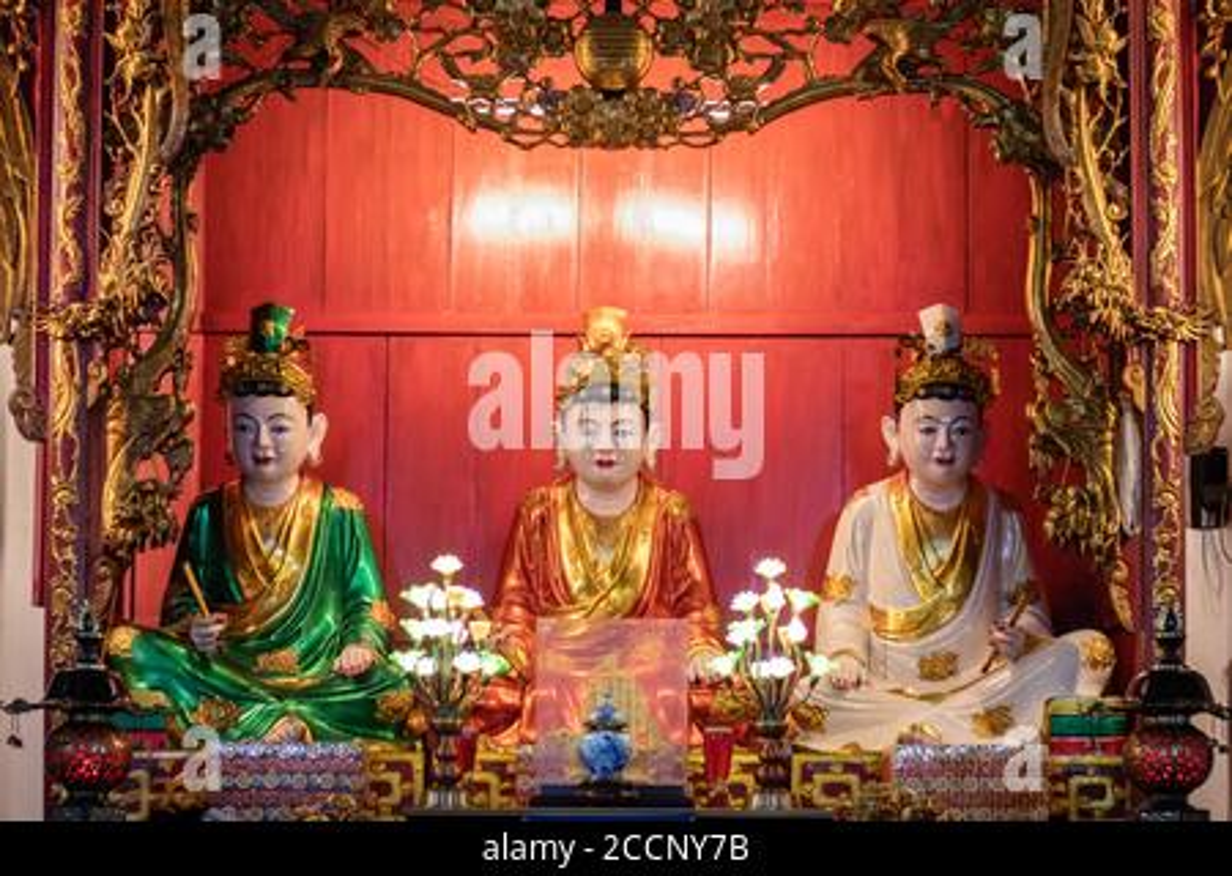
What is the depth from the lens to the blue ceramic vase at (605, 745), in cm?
853.1
